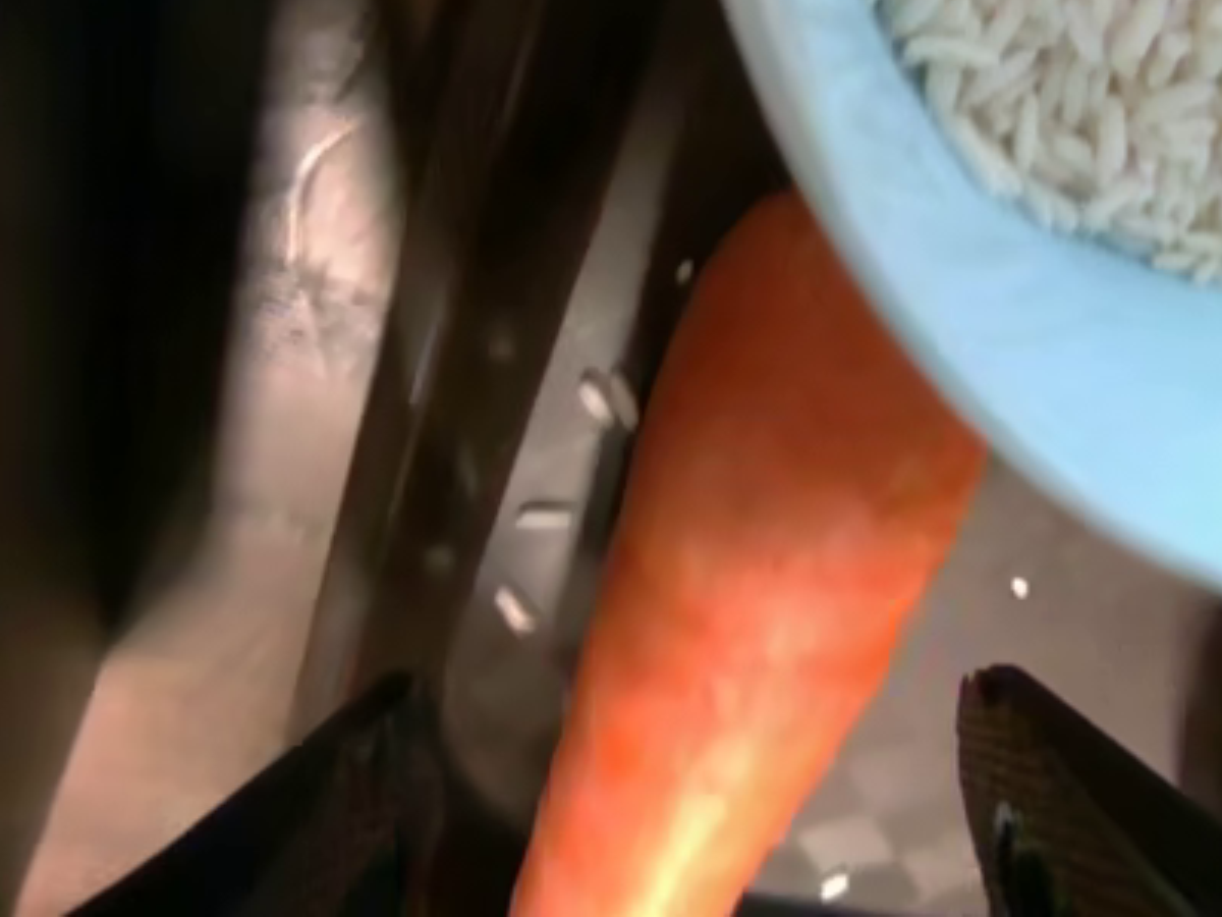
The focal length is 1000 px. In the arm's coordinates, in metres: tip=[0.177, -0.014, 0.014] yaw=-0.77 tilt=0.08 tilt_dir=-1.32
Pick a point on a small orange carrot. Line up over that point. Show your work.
Small orange carrot: at (756, 579)
Spot straight below the gripper: (691, 719)
Offset right in the picture ≈ 0.005 m
Offset up in the picture ≈ 0.020 m
Picture right, in the arm's axes = (cos(yaw), sin(yaw)) = (cos(-0.77), sin(-0.77)) = (0.718, -0.696)
Picture up, in the arm's axes = (-sin(yaw), cos(yaw)) = (0.696, 0.718)
Move = offset right × picture right + offset up × picture up = 0.005 × (0.718, -0.696) + 0.020 × (0.696, 0.718) = (0.018, 0.011) m
Target = tip + move = (0.177, -0.014) + (0.018, 0.011) = (0.195, -0.003) m
Length of the move = √(0.018² + 0.011²) = 0.021 m
Lined up to begin with (within 0.02 m)? 0.021 ≥ 0.02, so no
